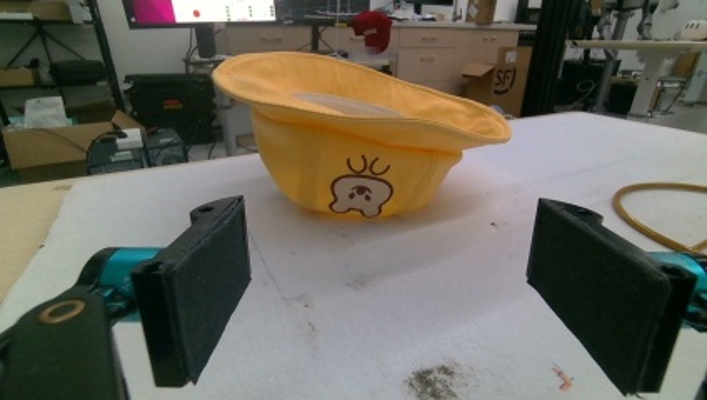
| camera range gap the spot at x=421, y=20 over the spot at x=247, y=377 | 2.68 meters |
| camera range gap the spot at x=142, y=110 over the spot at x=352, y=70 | 2.03 meters |
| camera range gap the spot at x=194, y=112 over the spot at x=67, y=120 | 0.56 meters |
